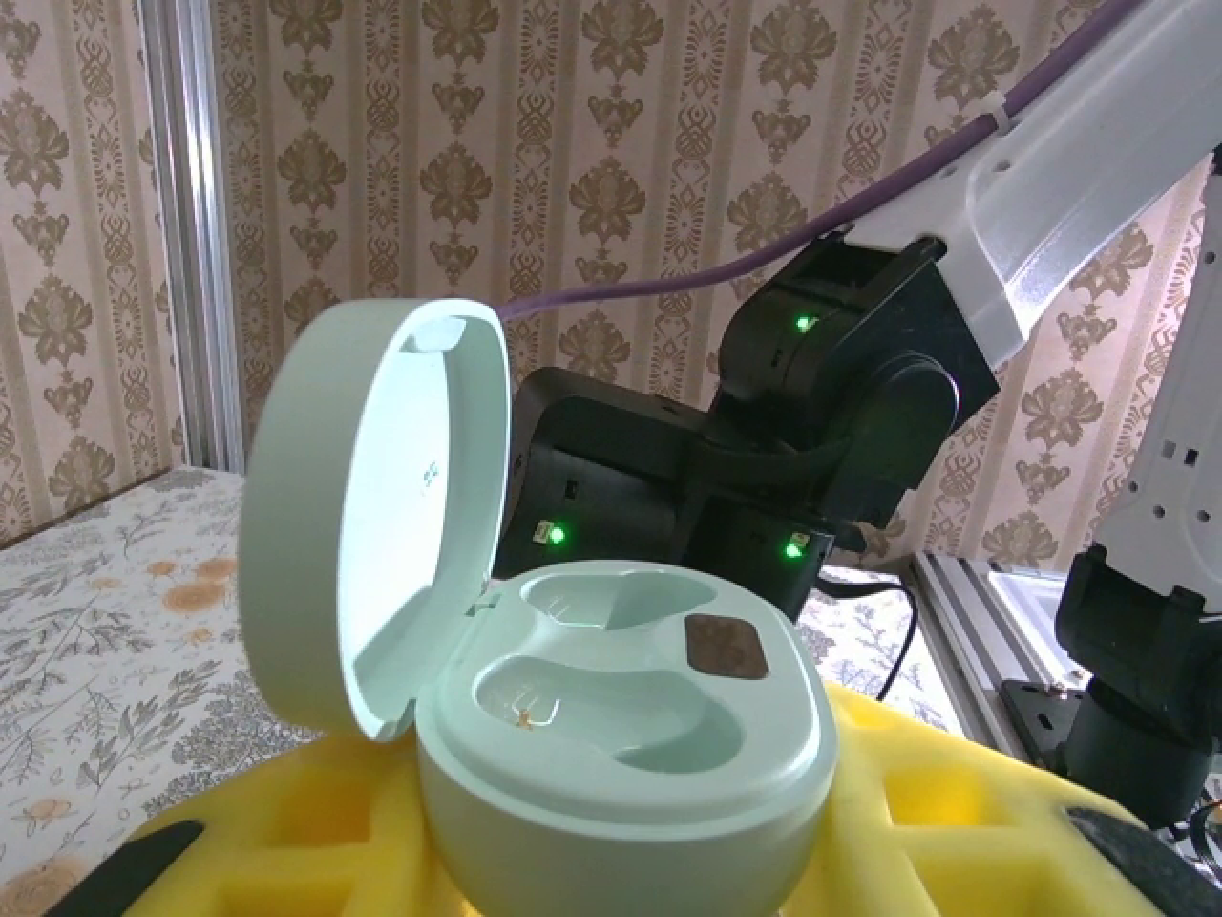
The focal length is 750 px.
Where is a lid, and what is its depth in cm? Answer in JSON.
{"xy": [350, 428], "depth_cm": 5.4}
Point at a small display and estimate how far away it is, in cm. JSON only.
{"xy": [722, 644], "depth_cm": 8.1}
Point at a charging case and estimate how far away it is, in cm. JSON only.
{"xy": [652, 686], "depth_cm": 7.4}
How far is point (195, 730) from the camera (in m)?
0.41
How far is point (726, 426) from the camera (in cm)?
26.4
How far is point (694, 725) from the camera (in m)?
0.07
